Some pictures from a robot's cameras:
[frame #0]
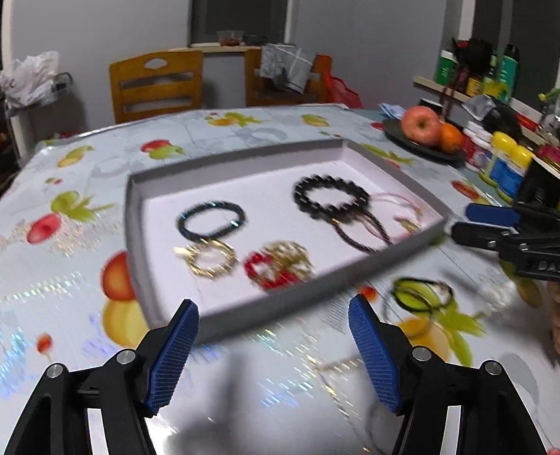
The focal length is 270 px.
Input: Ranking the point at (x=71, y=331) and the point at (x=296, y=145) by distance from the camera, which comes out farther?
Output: The point at (x=296, y=145).
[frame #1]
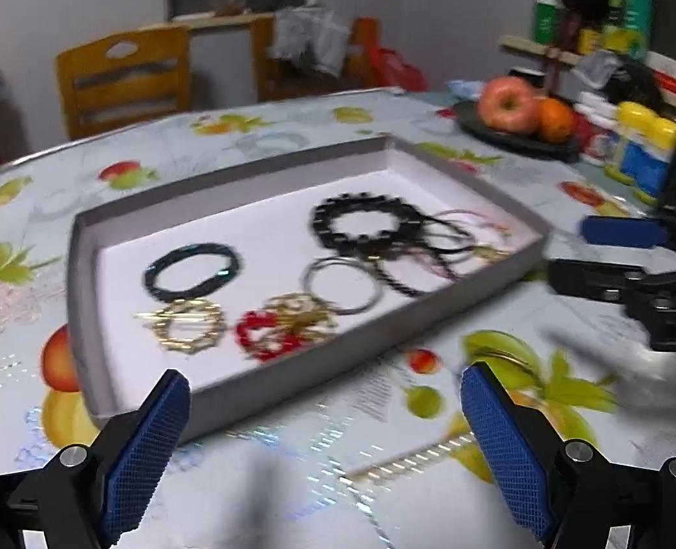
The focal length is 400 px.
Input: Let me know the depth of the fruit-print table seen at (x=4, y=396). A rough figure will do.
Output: Approximately 16 cm.
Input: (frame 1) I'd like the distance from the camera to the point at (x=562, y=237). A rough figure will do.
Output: Approximately 31 cm.
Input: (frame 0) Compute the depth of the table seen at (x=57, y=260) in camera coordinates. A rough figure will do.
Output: Approximately 19 cm.
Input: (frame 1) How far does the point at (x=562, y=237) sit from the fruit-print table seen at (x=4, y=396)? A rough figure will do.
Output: Approximately 43 cm.
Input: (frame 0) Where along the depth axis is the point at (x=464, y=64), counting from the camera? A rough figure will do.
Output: Approximately 73 cm.
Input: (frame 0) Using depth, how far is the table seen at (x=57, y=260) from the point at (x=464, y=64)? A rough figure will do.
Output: Approximately 129 cm.
